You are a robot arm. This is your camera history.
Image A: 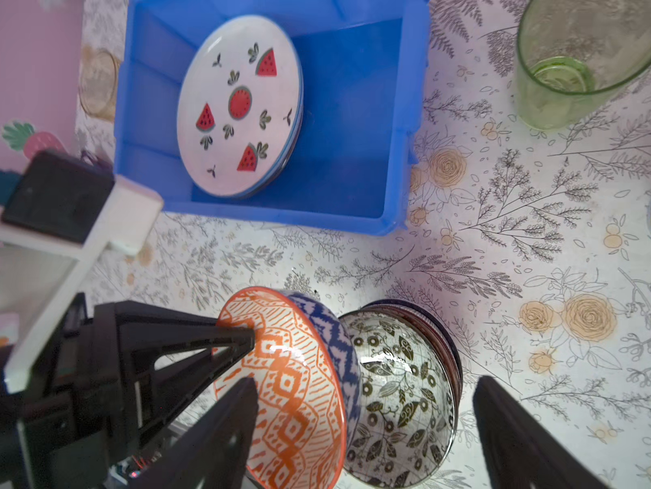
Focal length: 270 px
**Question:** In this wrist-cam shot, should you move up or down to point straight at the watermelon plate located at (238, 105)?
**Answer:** up

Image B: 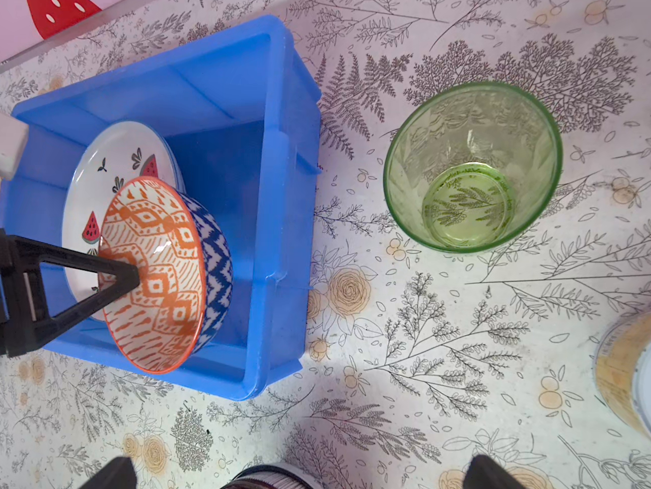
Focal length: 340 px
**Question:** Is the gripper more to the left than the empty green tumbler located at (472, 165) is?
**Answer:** yes

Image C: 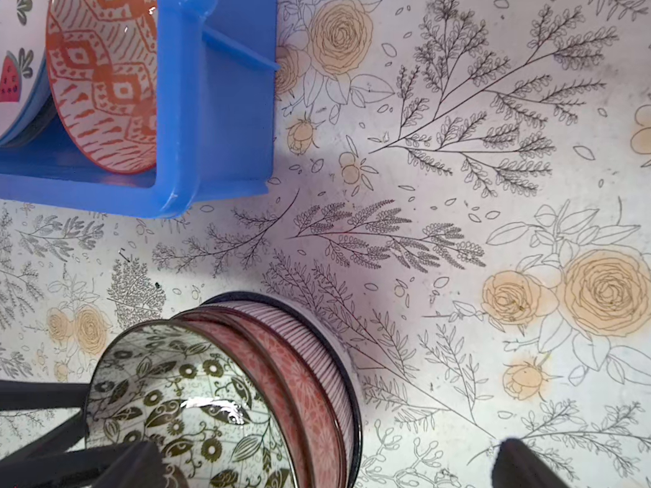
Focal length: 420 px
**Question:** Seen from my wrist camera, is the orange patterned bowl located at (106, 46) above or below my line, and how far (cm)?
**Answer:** 6.6 up

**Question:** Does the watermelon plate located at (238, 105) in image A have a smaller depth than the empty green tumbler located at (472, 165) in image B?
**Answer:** no

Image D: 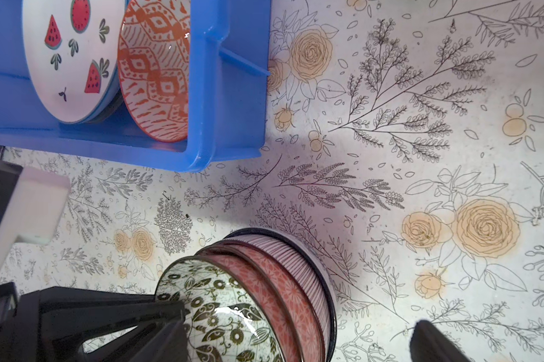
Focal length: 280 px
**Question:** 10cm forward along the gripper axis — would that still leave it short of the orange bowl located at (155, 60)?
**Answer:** yes

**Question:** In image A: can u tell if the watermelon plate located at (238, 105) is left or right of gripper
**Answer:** left

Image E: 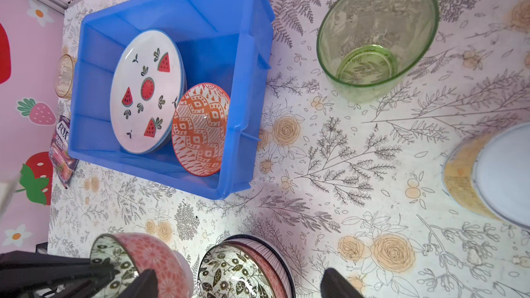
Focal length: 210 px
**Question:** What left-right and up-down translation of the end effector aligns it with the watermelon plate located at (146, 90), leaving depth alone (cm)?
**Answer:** 16.5 left / 3.0 up

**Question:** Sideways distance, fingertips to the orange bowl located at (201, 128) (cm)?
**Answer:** 5.6 left

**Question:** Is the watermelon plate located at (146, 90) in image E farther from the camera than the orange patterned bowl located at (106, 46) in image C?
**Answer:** yes

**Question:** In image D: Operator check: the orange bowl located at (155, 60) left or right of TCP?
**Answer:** left

